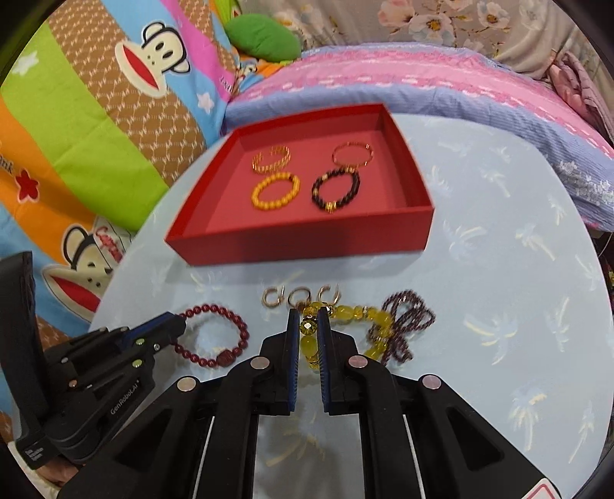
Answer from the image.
> Camera-to-spot at [432, 184] range (inches)?
Roughly 9.1 inches.
> Distance of the spot at [314, 273] from the lens (inches)?
8.1 inches.
> Can you estimate how far the spot at [314, 273] is from the spot at [299, 396] (inches)?
4.0 inches
> quick q: the spot at [407, 83] farther from cam than the spot at [247, 72]? Reply YES or NO.
NO
> does the camera sit more than 2.8 inches from the spot at [431, 215]
Reply YES or NO.
YES
> How far is the spot at [299, 396] from where the picture was taken (inches)?
5.9 inches, roughly.
> How far are the spot at [407, 83] and the spot at [431, 215] from each other (inches)?
About 16.7 inches, straight-line.
